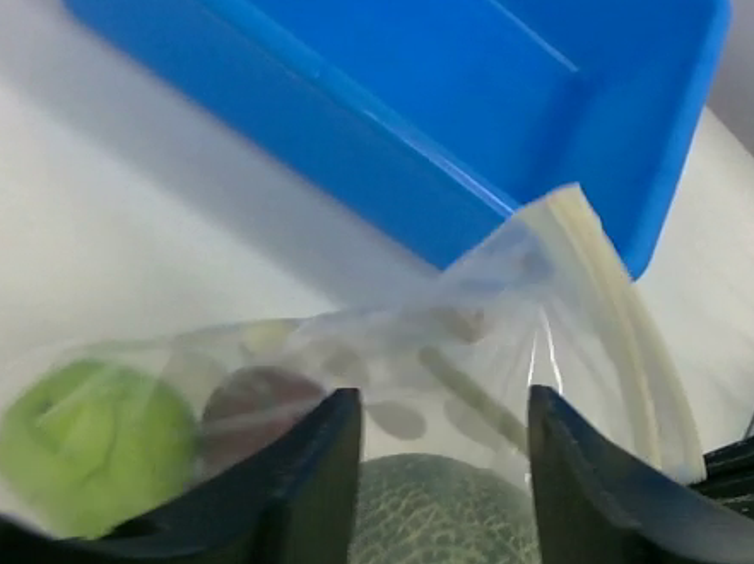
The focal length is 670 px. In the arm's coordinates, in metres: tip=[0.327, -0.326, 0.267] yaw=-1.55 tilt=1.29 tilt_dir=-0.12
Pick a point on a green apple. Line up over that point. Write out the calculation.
Green apple: pixel (96, 441)
Going straight down, the gripper lands at: (255, 512)
Error right in the image ≈ -0.082 m
Error up in the image ≈ 0.029 m
Image right, in the arm's axes = (cos(yaw), sin(yaw)) = (cos(-1.55), sin(-1.55)) = (0.021, -1.000)
Image up, in the arm's axes = (-sin(yaw), cos(yaw)) = (1.000, 0.021)
Move = error right · image right + error up · image up = -0.082 · (0.021, -1.000) + 0.029 · (1.000, 0.021) = (0.027, 0.083) m
New position = tip + move = (0.327, -0.326) + (0.027, 0.083) = (0.354, -0.243) m
Length of the move = √(0.027² + 0.083²) = 0.087 m
Lined up before the move (within 0.02 m)? 0.087 ≥ 0.02, so no
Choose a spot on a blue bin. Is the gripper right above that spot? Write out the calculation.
Blue bin: pixel (447, 62)
Going straight down, the gripper lands at: (255, 512)
Error right in the image ≈ 0.106 m
Error up in the image ≈ 0.337 m
Image right, in the arm's axes = (cos(yaw), sin(yaw)) = (cos(-1.55), sin(-1.55)) = (0.021, -1.000)
Image up, in the arm's axes = (-sin(yaw), cos(yaw)) = (1.000, 0.021)
Move = error right · image right + error up · image up = 0.106 · (0.021, -1.000) + 0.337 · (1.000, 0.021) = (0.339, -0.099) m
New position = tip + move = (0.327, -0.326) + (0.339, -0.099) = (0.666, -0.425) m
Length of the move = √(0.339² + (-0.099)²) = 0.353 m
Lined up (within 0.02 m)? 0.353 ≥ 0.02, so no
